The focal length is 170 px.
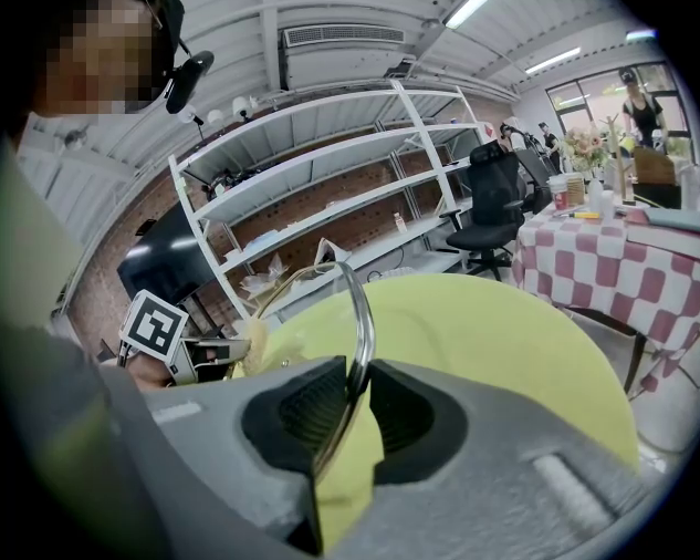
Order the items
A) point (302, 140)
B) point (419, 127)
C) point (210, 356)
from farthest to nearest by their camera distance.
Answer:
point (302, 140) > point (419, 127) > point (210, 356)

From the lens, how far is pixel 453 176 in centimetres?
199.3

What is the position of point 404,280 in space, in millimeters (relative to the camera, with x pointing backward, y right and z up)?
(-359, 120, -2)

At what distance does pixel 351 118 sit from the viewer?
1.29 m

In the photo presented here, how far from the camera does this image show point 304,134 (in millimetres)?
1271

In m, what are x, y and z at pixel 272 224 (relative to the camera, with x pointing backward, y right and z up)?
(-1.613, -0.814, 0.578)

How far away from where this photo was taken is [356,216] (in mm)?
1809

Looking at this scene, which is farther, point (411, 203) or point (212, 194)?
point (411, 203)

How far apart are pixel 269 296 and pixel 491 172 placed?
6.842ft

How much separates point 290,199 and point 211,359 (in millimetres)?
1752

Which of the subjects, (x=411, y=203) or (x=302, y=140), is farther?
(x=411, y=203)

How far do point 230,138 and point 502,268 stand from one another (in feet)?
8.10

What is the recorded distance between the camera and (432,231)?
6.642ft

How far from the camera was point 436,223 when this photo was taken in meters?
1.33

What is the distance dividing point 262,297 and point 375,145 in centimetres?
155.9

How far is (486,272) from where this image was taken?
1.29 metres

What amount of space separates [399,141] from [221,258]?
2167mm

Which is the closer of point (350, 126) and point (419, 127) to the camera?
point (419, 127)

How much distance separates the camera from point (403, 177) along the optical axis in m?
1.76

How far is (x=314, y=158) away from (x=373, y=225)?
103.6 cm

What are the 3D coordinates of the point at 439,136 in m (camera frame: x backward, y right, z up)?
(-1.412, 1.034, 1.665)

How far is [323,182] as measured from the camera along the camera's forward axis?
1636mm

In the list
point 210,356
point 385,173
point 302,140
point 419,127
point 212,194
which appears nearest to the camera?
point 210,356
